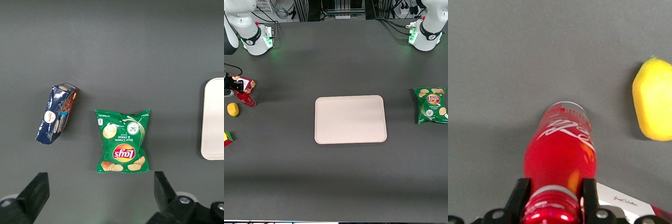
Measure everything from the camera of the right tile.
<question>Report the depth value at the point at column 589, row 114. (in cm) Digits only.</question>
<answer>29</answer>
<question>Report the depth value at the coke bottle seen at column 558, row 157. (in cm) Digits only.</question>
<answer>16</answer>
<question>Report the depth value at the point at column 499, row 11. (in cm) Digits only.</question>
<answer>28</answer>
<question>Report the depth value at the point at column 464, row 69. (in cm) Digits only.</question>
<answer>29</answer>
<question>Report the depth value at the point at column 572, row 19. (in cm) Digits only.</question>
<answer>27</answer>
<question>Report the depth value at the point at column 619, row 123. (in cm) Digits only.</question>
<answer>30</answer>
